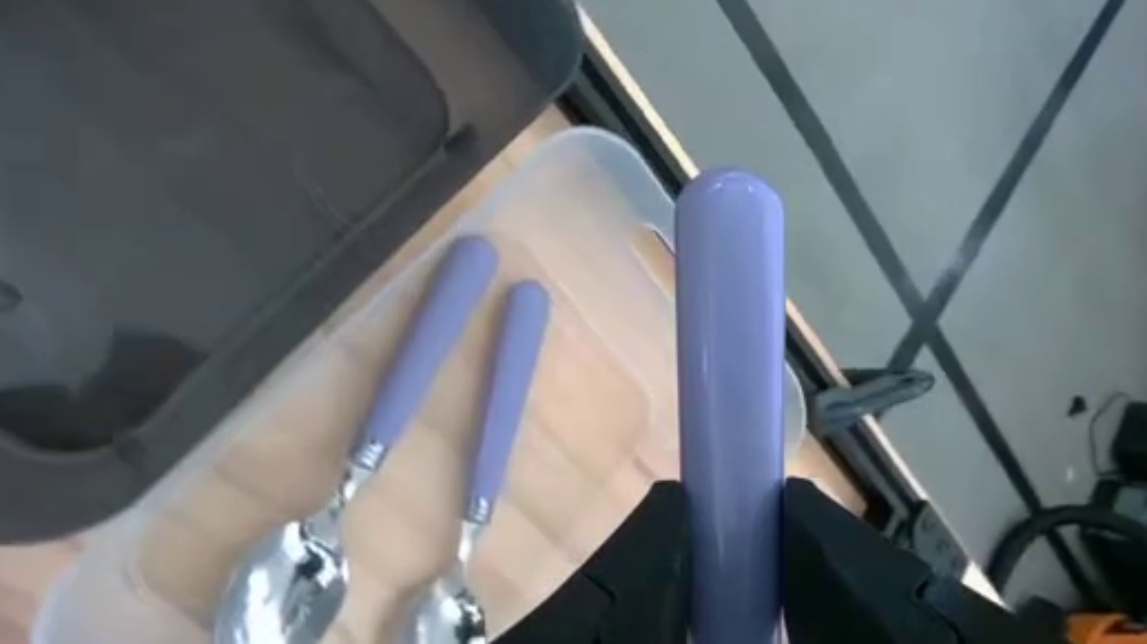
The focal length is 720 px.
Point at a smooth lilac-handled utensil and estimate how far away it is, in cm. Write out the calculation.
Pixel: (731, 204)
Edges: (683, 474), (782, 471)
Size in the image = √((782 - 683)² + (474 - 471)²) = 99 px
Real size ≈ 1.4 cm
Depth = focal length × real size / size in the image = 720 × 1.4 / 99 = 10.2 cm
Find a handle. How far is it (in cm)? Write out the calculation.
Pixel: (470, 262)
Edges: (374, 453), (481, 239)
Size in the image = √((481 - 374)² + (453 - 239)²) = 239 px
Real size ≈ 8.8 cm
Depth = focal length × real size / size in the image = 720 × 8.8 / 239 = 26.5 cm
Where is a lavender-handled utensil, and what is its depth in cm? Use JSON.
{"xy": [284, 598], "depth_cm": 22.8}
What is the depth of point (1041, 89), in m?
2.255
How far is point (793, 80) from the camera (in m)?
1.593
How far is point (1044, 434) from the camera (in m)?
2.215
